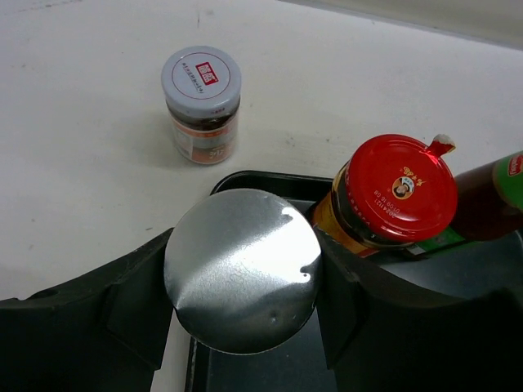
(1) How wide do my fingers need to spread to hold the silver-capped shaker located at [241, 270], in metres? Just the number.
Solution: 0.056
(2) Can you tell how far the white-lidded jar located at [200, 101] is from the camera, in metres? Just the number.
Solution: 0.235
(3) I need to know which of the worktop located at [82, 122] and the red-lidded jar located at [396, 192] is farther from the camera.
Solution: worktop
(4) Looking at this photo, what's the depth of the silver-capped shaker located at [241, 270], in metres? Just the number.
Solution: 0.110
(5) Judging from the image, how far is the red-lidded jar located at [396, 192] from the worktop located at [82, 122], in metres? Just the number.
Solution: 0.304
